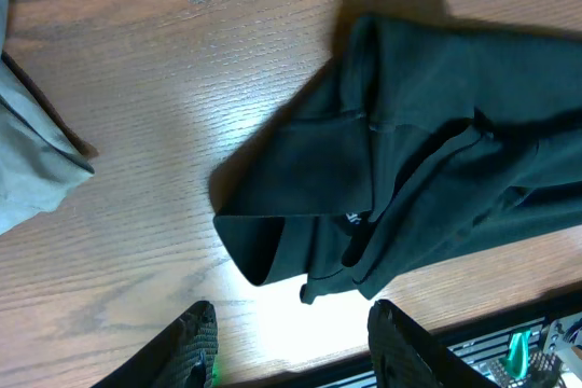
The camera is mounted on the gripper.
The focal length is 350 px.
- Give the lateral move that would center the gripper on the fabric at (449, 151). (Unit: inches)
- Right: 4.4 in
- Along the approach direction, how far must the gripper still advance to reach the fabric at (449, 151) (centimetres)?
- 16.7 cm
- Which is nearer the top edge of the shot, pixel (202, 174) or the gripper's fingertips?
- Pixel (202, 174)
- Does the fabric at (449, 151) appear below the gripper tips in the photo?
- No
